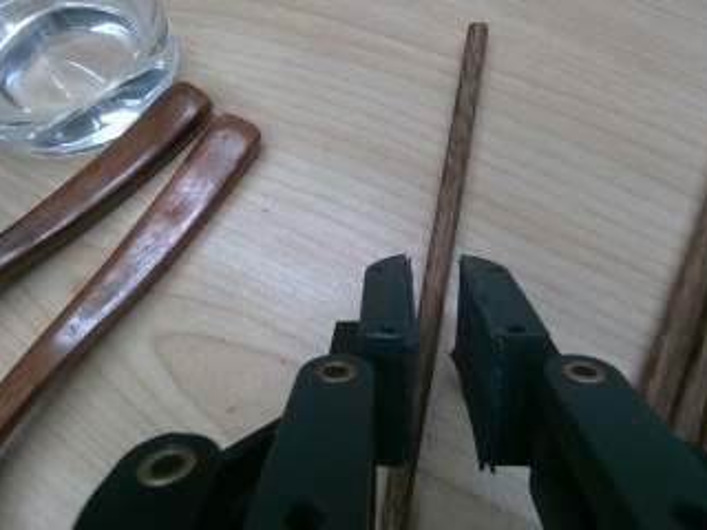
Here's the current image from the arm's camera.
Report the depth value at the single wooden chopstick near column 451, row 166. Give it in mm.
138 millimeters
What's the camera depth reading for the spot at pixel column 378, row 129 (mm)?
148 millimeters
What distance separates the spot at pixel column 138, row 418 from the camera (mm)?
119 millimeters
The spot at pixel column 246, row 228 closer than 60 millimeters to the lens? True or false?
false
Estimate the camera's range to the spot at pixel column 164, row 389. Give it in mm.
121 millimeters
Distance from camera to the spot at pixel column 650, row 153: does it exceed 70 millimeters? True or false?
true
